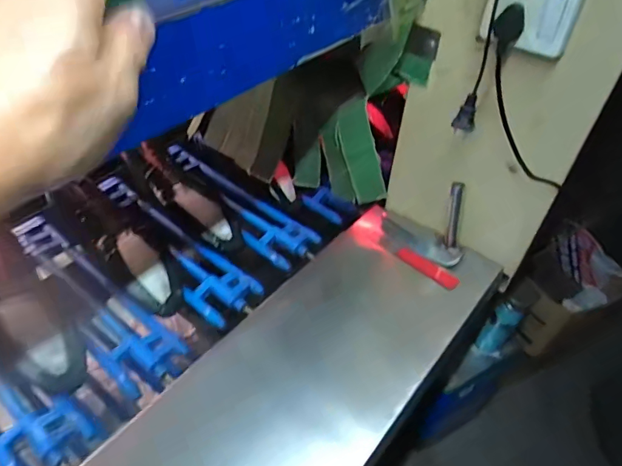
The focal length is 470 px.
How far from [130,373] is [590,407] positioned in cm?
134.8

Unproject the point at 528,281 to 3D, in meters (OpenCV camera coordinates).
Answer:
(0.536, 0.120, 1.138)

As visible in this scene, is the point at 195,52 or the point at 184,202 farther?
the point at 184,202

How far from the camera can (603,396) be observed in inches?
53.93

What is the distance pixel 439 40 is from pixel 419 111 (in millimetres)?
105

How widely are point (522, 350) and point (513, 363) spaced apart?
0.186ft

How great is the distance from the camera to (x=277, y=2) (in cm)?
37.6

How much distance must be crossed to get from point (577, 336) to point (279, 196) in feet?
3.02

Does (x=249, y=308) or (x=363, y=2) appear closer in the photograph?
(x=363, y=2)

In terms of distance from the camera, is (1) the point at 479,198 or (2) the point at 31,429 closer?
(2) the point at 31,429

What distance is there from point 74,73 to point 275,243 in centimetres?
65.2

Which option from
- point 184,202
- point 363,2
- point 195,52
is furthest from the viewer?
point 184,202

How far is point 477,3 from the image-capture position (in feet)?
1.80

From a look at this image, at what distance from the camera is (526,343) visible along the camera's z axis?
4.078 ft

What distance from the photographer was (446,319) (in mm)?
843

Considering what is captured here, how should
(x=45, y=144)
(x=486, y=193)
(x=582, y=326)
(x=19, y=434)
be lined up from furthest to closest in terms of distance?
(x=582, y=326), (x=486, y=193), (x=19, y=434), (x=45, y=144)

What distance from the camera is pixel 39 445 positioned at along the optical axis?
0.55 meters

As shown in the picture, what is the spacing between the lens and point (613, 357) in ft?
4.43

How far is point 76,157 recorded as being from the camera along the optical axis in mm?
169

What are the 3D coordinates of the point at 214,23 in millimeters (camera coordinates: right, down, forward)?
(-70, -152, 341)

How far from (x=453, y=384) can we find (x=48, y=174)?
1020 millimetres

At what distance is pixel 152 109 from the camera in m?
0.32

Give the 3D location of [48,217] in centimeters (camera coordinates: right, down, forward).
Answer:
(-46.1, -2.7, 83.1)
